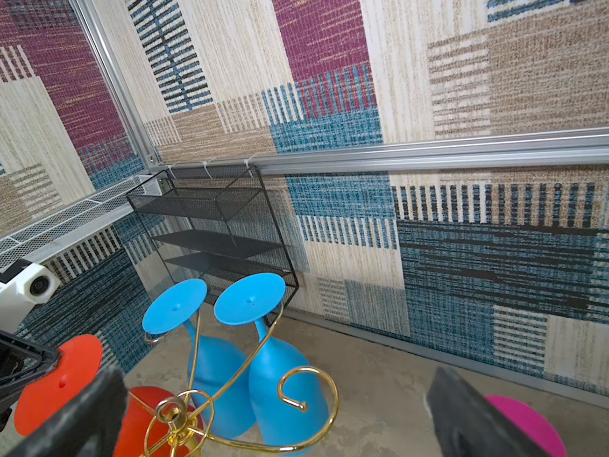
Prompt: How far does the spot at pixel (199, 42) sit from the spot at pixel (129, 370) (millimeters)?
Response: approximately 796 millimeters

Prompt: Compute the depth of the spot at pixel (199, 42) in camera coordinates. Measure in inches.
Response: approximately 22.3 inches

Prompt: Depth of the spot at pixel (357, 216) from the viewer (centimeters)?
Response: approximately 60.9 centimeters

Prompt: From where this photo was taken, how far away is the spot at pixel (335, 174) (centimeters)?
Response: approximately 58.5 centimeters

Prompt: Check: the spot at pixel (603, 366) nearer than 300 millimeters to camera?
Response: no

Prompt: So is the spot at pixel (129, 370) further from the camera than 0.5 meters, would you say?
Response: yes

